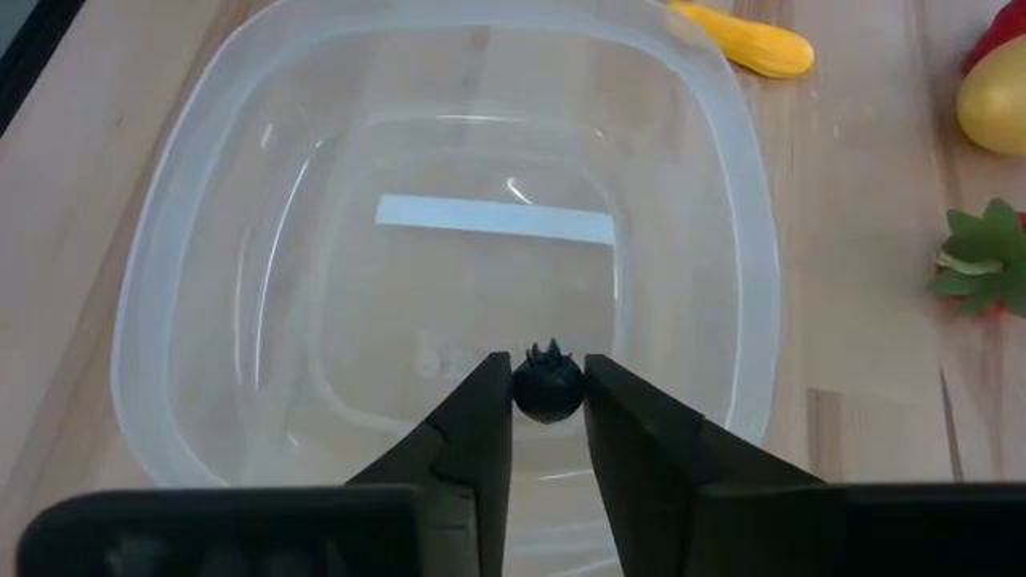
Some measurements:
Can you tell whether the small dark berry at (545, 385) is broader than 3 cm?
no
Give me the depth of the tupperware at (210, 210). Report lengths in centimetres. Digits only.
19.8
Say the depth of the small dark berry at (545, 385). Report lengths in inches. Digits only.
4.1
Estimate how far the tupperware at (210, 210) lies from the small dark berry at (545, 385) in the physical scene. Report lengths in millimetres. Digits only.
160
